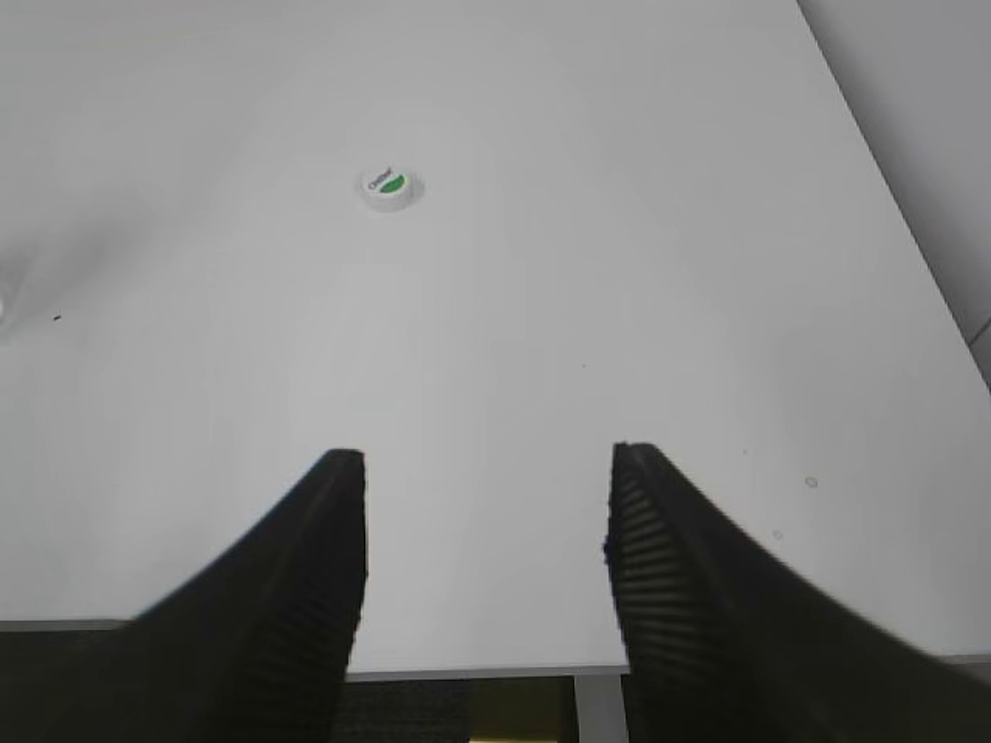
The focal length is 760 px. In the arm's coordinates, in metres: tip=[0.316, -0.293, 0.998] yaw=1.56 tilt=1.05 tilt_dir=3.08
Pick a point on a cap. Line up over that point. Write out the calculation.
Cap: pixel (387, 184)
Spot straight below the gripper: (437, 736)
Offset right in the picture ≈ -0.037 m
Offset up in the picture ≈ 0.304 m
Picture right, in the arm's axes = (cos(yaw), sin(yaw)) = (cos(1.56), sin(1.56)) = (0.011, 1.000)
Picture up, in the arm's axes = (-sin(yaw), cos(yaw)) = (-1.000, 0.011)
Move = offset right * picture right + offset up * picture up = -0.037 * (0.011, 1.000) + 0.304 * (-1.000, 0.011) = (-0.304, -0.034) m
New position = tip + move = (0.316, -0.293) + (-0.304, -0.034) = (0.012, -0.327) m
Length of the move = sqrt((-0.304)^2 + (-0.034)^2) = 0.306 m
Lined up before the move (within 0.02 m)? 0.306 >= 0.02, so no
